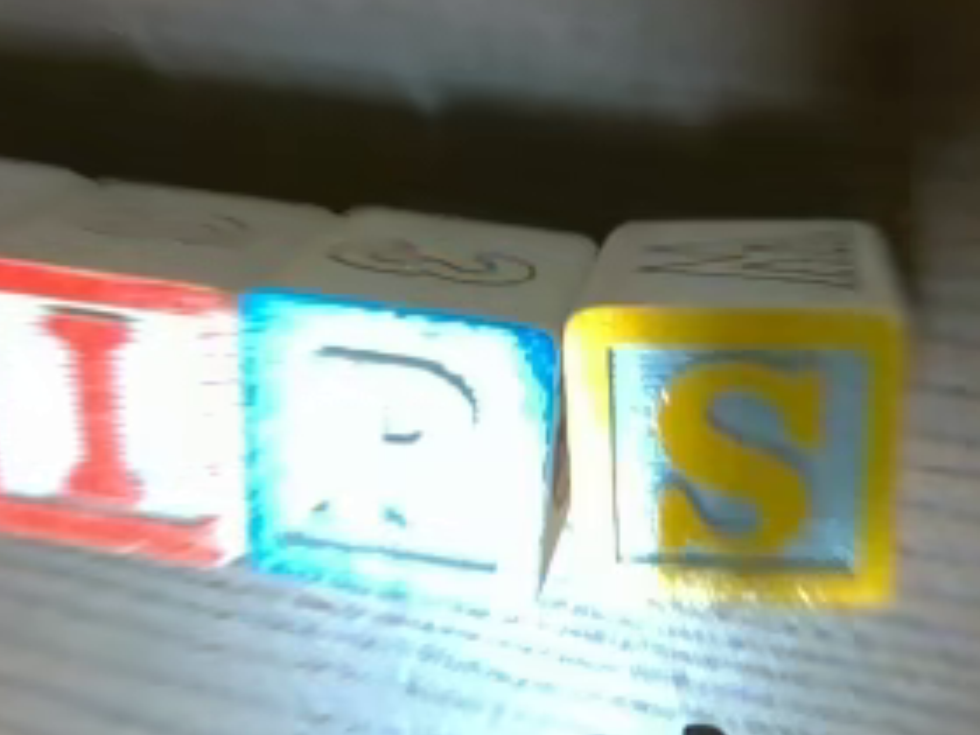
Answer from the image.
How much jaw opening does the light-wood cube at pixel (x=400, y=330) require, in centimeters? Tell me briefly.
Edge to edge, the light-wood cube at pixel (x=400, y=330) spans 3.0cm.
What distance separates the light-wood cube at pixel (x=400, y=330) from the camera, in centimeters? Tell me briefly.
Along the camera's viewing axis, the light-wood cube at pixel (x=400, y=330) is 10.2cm out.
